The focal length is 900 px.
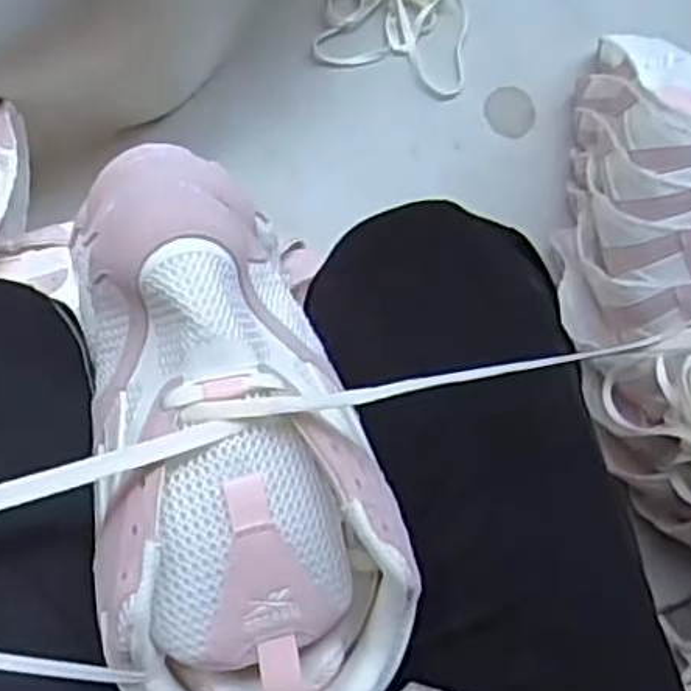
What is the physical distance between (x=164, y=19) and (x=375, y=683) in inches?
21.45

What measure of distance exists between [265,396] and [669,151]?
460mm

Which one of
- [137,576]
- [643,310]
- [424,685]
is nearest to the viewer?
[137,576]

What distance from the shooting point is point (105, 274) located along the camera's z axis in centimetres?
37.1

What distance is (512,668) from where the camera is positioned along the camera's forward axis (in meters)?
0.372

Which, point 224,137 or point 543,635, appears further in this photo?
point 224,137

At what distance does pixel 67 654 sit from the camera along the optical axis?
33.9cm

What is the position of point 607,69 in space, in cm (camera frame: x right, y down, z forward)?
(23.0, -24.3, 80.5)

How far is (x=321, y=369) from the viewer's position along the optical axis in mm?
392

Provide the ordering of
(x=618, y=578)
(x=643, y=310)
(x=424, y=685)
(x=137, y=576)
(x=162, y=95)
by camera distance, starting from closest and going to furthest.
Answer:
(x=137, y=576), (x=424, y=685), (x=618, y=578), (x=643, y=310), (x=162, y=95)

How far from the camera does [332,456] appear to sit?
1.144 feet

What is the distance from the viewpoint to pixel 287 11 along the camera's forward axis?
0.837 metres

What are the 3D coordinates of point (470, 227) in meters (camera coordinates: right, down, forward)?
(0.061, -0.057, 0.444)

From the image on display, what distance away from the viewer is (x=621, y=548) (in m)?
0.414

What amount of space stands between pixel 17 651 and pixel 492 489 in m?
0.203

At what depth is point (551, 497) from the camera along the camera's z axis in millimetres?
399

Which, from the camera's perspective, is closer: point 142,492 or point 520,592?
point 142,492

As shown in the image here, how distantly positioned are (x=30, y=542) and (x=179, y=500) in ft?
0.218

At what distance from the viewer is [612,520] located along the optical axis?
415mm

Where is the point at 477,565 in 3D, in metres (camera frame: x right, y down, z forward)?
(0.055, 0.093, 0.384)

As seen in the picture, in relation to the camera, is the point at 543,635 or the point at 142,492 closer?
the point at 142,492

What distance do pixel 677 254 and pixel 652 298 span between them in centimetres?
4.1

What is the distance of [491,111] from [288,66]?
0.194 metres
